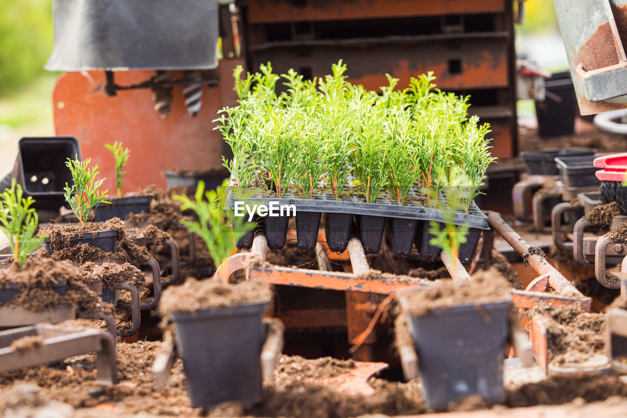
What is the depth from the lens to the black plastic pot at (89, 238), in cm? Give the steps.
Opposite edges: (43, 242), (116, 240)
Physical span parallel to the image plane ≈ 36.5 cm
Span in the image = √((116 − 43)² + (242 − 240)²) = 73 px
Focal length ≈ 610 px
Distance from the camera = focal length × physical span / span in the image = 610 × 36.5 / 73 = 305.0 cm
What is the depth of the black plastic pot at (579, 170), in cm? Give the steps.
Opposite edges: (558, 168), (599, 168)
Physical span parallel to the image plane ≈ 27.4 cm
Span in the image = 599 − 558 = 41 px
Distance from the camera = focal length × physical span / span in the image = 610 × 27.4 / 41 = 407.7 cm
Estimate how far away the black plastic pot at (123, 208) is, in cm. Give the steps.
Opposite edges: (95, 212), (150, 205)
Physical span parallel to the image plane ≈ 36.5 cm
Span in the image = √((150 − 95)² + (212 − 205)²) = 55 px
Distance from the camera = focal length × physical span / span in the image = 610 × 36.5 / 55 = 404.8 cm
